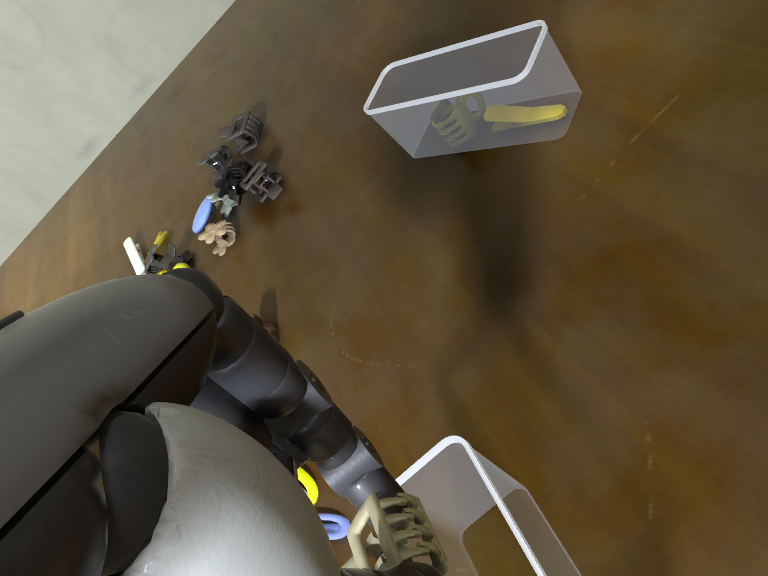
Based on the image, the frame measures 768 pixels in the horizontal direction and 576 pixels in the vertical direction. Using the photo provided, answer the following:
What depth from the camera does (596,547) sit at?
196 mm

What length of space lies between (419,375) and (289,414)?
0.467ft

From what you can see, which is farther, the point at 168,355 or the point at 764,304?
the point at 764,304

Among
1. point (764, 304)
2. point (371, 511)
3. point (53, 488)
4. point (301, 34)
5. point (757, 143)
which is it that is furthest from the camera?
point (301, 34)

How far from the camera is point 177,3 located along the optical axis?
85.3 cm

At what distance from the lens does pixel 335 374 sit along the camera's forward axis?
313mm

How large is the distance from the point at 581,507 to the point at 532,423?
35 mm

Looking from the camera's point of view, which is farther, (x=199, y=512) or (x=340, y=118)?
(x=340, y=118)

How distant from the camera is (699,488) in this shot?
18.6 cm

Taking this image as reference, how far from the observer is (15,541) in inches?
2.19

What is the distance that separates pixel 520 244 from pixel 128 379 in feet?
0.731

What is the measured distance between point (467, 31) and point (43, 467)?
0.393 metres

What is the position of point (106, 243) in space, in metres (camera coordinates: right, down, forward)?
(-0.268, -0.043, 0.627)

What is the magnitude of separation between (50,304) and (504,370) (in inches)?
7.42

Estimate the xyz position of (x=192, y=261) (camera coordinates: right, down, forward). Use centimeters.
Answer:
(-14.2, -2.0, 48.2)

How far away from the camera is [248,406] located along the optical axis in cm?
13.6

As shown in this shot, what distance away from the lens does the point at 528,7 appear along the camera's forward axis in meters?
0.373

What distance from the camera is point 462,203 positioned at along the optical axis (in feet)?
1.048

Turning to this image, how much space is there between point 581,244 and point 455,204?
0.080 m

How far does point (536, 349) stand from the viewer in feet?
0.810

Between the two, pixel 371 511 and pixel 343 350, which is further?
pixel 343 350

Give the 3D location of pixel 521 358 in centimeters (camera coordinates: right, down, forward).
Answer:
(5.3, 2.7, 24.9)

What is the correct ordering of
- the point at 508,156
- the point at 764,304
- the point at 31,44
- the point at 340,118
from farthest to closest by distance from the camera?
the point at 31,44
the point at 340,118
the point at 508,156
the point at 764,304
